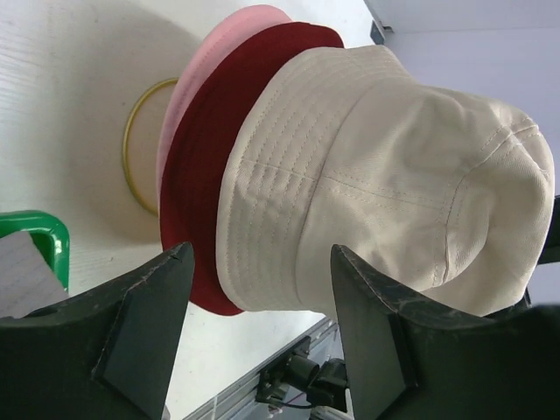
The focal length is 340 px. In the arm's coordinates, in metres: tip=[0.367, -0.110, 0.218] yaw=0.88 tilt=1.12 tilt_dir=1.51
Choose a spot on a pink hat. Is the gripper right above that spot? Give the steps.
Pink hat: pixel (251, 19)
Spot straight below the gripper: (35, 190)
Offset right in the image ≈ 0.094 m
Offset up in the image ≈ 0.112 m
Image right, in the arm's axes = (cos(yaw), sin(yaw)) = (cos(0.88), sin(0.88)) = (0.637, 0.771)
Image up, in the arm's axes = (-sin(yaw), cos(yaw)) = (-0.771, 0.637)
Move = offset right × image right + offset up × image up = 0.094 × (0.637, 0.771) + 0.112 × (-0.771, 0.637) = (-0.026, 0.144) m
Goal = tip + move = (0.367, -0.110) + (-0.026, 0.144) = (0.341, 0.034) m
Length of the move = √((-0.026)² + 0.144²) = 0.146 m
Lined up (within 0.02 m)? 0.146 ≥ 0.02, so no
